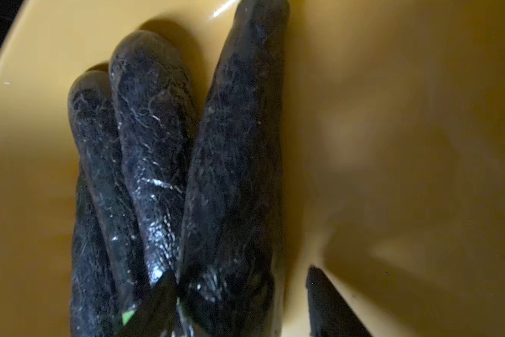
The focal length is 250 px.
Input: Please report the left/right offset of the dark eggplant at pixel (x=92, y=122) from the gripper.
A: left: 8.2 cm
B: right: 8.2 cm
Output: A
Input: To point the jaws dead-on at the yellow tray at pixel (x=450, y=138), how much should they move horizontally and vertically in the tool frame?
A: left: 6.2 cm and up: 5.3 cm
B: right: 6.2 cm and up: 5.3 cm
C: left: 6.2 cm and down: 5.3 cm
D: right: 6.2 cm and down: 5.3 cm
Output: B
Input: Along the approach direction, how far must the gripper still advance to reach the yellow tray?
Output: 0.7 cm
Input: would 4 cm of forward travel leave the gripper short of the dark eggplant at pixel (x=92, y=122)
A: Yes
B: No
Output: A
